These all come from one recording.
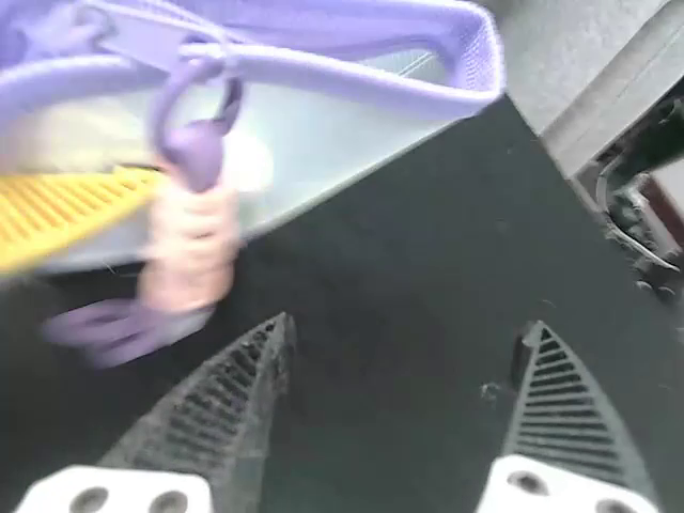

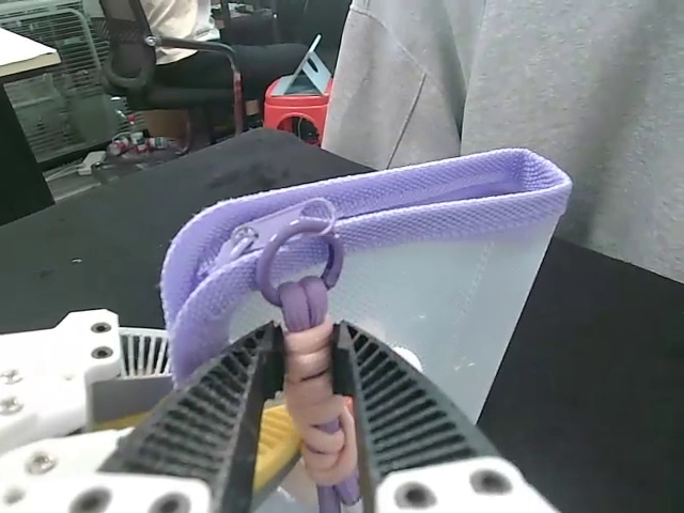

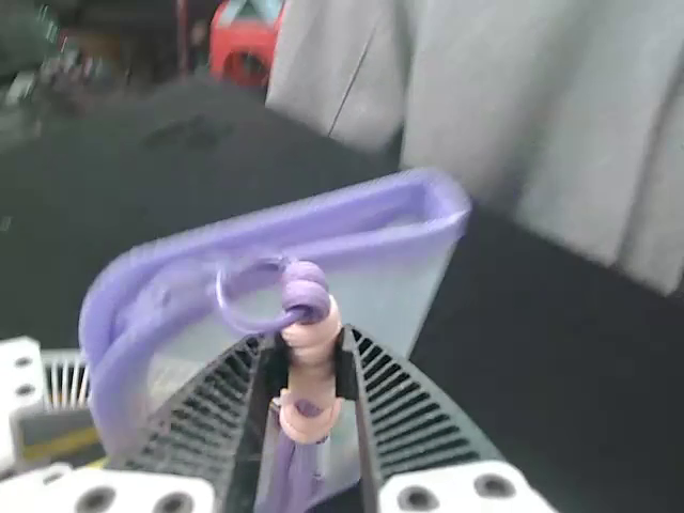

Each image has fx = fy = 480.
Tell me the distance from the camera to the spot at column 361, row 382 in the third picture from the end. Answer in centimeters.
Approximately 26.9 centimeters.
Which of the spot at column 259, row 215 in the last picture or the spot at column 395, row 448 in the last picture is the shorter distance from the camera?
The spot at column 395, row 448 in the last picture is the nearer one.
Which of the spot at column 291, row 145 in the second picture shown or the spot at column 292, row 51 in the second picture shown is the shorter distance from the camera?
Pretty sure it's the spot at column 291, row 145 in the second picture shown.
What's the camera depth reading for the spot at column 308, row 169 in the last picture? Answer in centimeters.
The camera is 50.1 centimeters from the spot at column 308, row 169 in the last picture.
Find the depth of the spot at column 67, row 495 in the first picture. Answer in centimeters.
Roughly 7.3 centimeters from the viewpoint.
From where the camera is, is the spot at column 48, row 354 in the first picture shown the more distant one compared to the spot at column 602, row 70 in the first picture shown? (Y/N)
N
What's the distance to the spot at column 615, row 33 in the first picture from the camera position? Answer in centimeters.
It's 41.0 centimeters away.
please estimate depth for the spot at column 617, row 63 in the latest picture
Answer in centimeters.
The spot at column 617, row 63 in the latest picture sits about 42.0 centimeters away.
